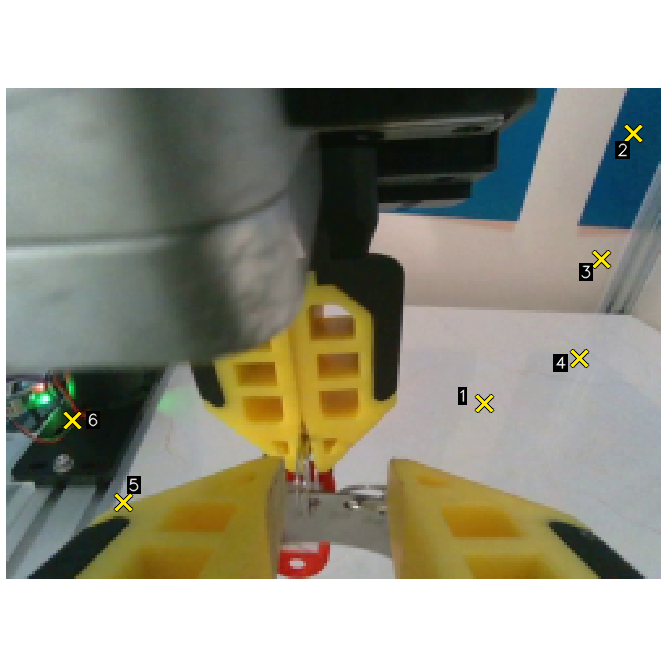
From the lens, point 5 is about 0.283 m away.
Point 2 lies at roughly 0.599 m from the camera.
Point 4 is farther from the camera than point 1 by 0.103 m.
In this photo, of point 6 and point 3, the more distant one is point 3.
